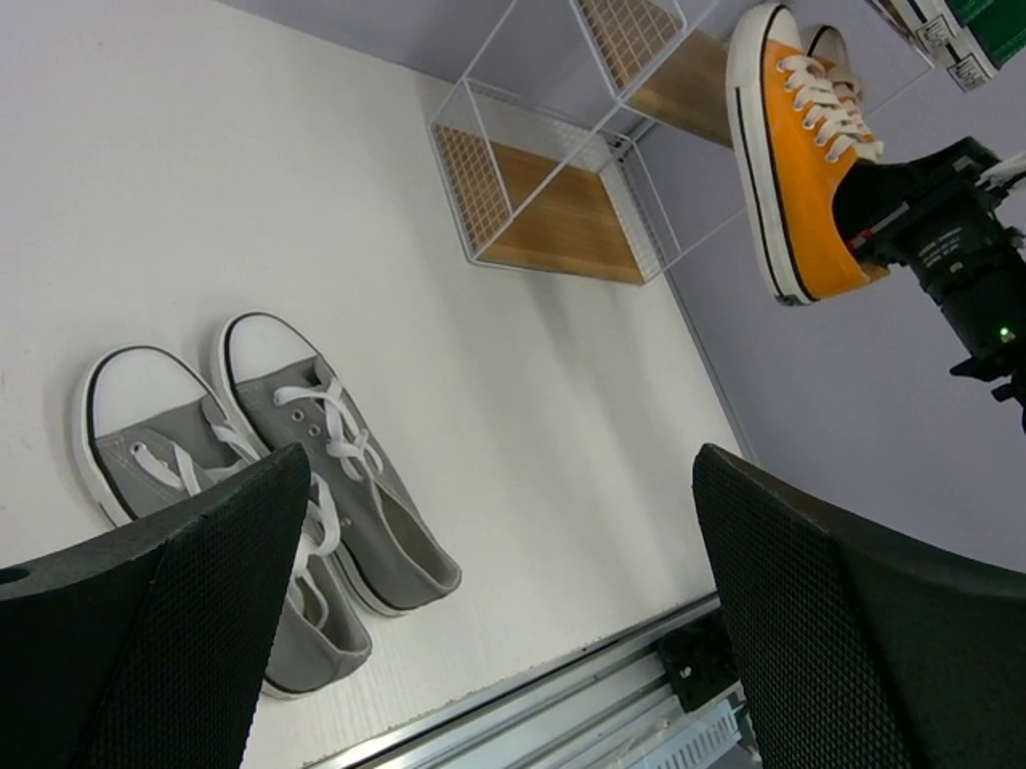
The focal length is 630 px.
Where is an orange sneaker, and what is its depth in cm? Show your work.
Position in the image: (799, 143)
Edges: (737, 164), (863, 137)
Apparent size = sqrt((863 - 737)**2 + (164 - 137)**2) = 129 px
True size ~ 9.6 cm
Depth = focal length * true size / apparent size = 630 * 9.6 / 129 = 46.9 cm
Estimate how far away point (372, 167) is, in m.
0.665
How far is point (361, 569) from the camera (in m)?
0.436
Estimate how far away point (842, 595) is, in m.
0.085
